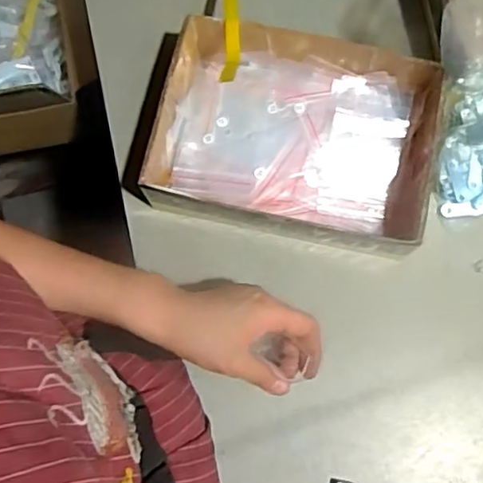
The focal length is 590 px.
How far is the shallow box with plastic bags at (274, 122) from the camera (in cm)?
56.5
